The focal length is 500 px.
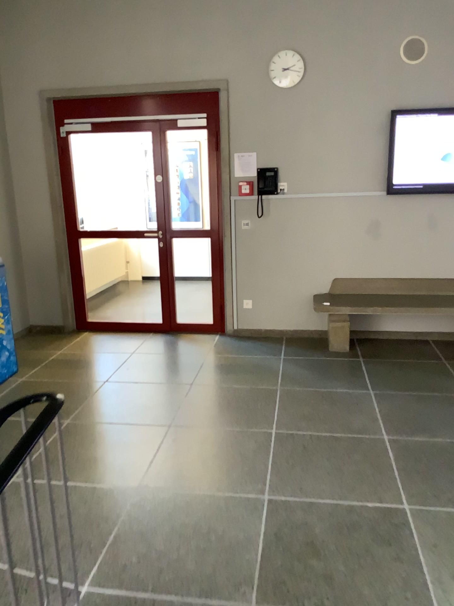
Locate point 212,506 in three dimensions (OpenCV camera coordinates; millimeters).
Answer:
(-66, 1049, 2486)

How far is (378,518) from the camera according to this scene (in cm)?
238

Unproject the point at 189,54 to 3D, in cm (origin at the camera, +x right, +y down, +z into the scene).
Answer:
(-34, -226, 465)

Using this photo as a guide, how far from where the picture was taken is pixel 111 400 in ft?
12.1

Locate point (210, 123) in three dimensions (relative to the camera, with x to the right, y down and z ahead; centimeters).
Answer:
(-15, -165, 475)

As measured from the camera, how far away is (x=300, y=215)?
190 inches

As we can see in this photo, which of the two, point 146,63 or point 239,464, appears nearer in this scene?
point 239,464

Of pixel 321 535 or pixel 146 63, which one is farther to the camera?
pixel 146 63

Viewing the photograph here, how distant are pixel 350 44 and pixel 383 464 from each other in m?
3.56

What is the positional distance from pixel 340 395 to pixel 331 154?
2278 millimetres

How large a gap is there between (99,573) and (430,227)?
13.0ft

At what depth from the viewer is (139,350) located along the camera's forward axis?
473cm

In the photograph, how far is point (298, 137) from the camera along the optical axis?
4.66m

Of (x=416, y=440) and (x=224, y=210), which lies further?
(x=224, y=210)

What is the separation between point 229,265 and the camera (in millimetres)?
4965

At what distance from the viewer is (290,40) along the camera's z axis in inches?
177

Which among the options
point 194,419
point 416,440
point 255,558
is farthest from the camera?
point 194,419

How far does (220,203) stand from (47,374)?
2240 millimetres

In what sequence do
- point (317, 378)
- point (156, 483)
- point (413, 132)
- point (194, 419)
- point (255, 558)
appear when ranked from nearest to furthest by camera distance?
point (255, 558), point (156, 483), point (194, 419), point (317, 378), point (413, 132)

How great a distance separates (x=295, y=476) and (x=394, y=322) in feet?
7.66

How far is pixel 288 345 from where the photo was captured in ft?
15.7

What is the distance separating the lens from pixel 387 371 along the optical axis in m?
4.12

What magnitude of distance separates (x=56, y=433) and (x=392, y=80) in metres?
3.96
